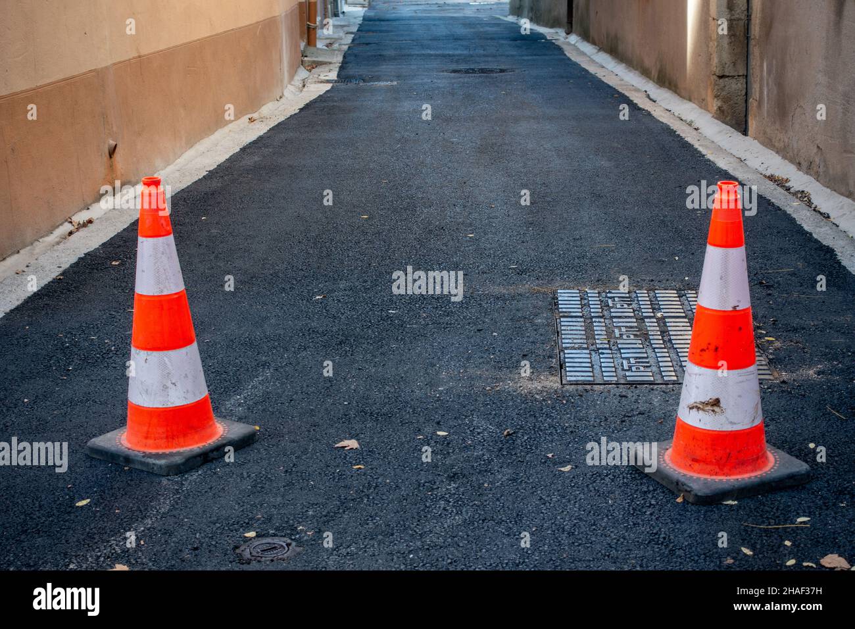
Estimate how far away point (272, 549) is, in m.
3.602
